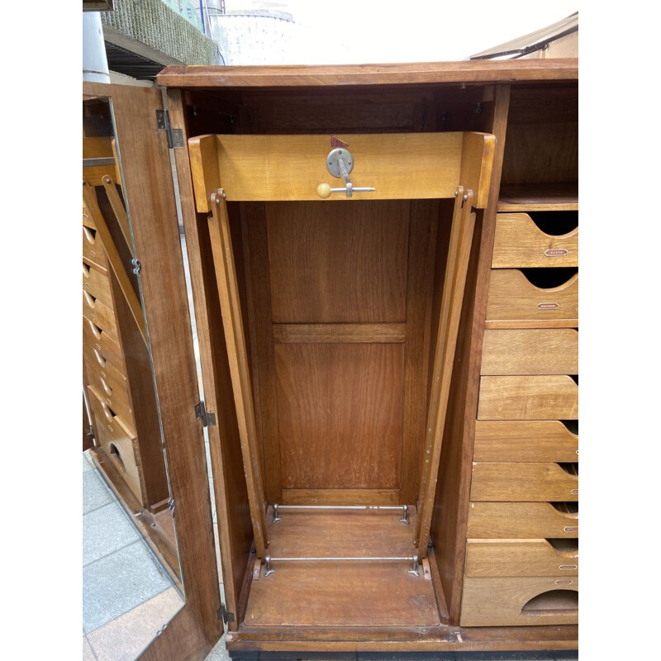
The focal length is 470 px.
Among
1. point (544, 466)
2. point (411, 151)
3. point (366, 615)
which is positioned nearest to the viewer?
point (411, 151)

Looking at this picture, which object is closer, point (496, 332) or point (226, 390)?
point (496, 332)

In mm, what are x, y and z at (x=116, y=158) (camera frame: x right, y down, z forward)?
(-428, -346, 945)

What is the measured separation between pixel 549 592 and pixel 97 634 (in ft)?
4.33

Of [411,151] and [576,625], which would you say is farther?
[576,625]

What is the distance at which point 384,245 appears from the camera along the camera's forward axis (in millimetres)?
1577

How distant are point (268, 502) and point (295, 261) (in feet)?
3.36

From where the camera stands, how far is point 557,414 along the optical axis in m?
1.24

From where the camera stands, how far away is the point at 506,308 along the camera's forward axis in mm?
1151

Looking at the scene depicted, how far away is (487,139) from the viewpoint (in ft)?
3.12

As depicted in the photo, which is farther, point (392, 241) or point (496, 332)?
point (392, 241)

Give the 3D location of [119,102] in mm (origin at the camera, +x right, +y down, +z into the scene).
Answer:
(-409, -442, 912)

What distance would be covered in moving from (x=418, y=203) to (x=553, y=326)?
594 mm

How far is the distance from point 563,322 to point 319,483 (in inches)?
46.8

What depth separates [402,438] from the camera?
1.84 metres

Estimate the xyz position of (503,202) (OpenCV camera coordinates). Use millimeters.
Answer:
(396, -292, 1078)

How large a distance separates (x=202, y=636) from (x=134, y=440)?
2.05 feet

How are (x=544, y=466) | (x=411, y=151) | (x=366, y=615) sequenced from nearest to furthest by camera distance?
(x=411, y=151) → (x=544, y=466) → (x=366, y=615)

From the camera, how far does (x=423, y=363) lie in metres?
1.72

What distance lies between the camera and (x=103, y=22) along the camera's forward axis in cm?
123

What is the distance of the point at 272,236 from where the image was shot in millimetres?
1564

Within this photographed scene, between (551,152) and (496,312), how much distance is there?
0.59 meters

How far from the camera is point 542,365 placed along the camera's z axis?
47.0 inches
